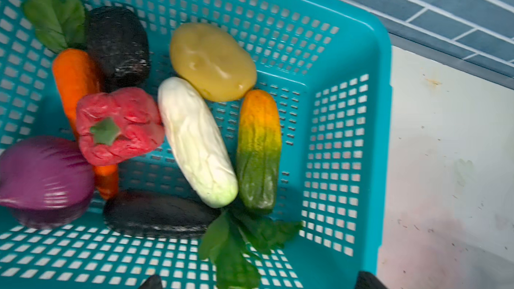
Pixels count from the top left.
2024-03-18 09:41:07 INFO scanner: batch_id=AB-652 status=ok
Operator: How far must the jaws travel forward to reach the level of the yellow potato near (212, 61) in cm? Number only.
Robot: 18.2
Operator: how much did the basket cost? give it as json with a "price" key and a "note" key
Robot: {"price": null, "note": "can't tell the price from a photo"}
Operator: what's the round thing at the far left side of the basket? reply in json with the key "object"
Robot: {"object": "purple onion"}
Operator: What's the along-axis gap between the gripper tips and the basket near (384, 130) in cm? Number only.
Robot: 14.4
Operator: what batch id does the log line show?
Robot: batch id AB-652
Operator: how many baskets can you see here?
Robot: there is one basket.
